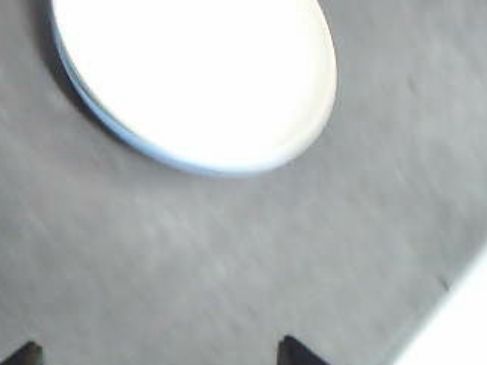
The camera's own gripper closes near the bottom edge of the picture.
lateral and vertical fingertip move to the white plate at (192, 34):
Right by 20 mm; up by 9 mm
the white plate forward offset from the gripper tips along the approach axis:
381 mm
